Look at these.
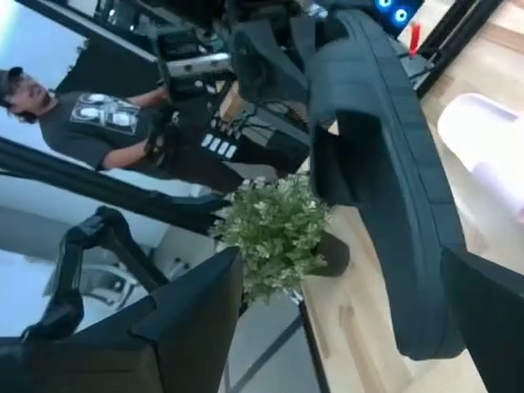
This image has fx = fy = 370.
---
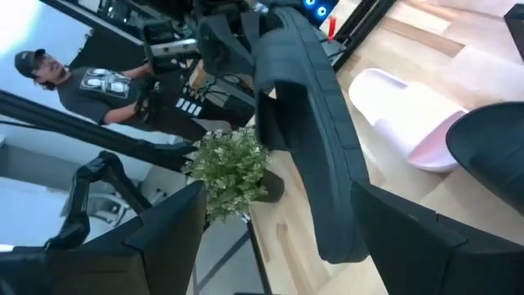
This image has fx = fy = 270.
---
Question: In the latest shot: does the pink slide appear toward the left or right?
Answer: right

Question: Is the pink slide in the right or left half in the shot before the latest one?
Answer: right

